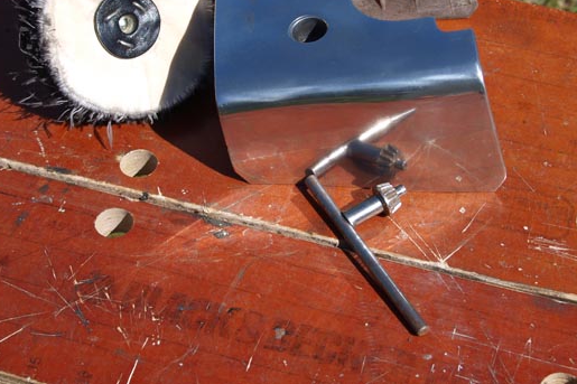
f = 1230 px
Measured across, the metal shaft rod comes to 6 mm.
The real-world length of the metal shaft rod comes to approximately 93 mm.
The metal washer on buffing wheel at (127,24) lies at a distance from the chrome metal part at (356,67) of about 122 mm.
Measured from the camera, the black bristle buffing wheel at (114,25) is 610 mm away.
